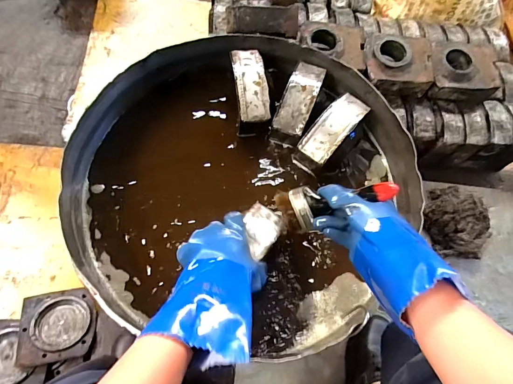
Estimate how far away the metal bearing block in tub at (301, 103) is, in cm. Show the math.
Edges: (312, 65), (280, 142)
Physical size ~ 15.5 cm
Size in pixels = sqrt((312 - 280)**2 + (142 - 65)**2) = 83 px
Focal length ~ 330 px
Depth = focal length * physical size / size in pixels = 330 * 15.5 / 83 = 61.6 cm
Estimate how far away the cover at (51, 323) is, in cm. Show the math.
Edges: (19, 328), (95, 328)
Physical size ~ 16.1 cm
Size in pixels = 95 - 19 = 76 px
Depth = focal length * physical size / size in pixels = 330 * 16.1 / 76 = 69.9 cm
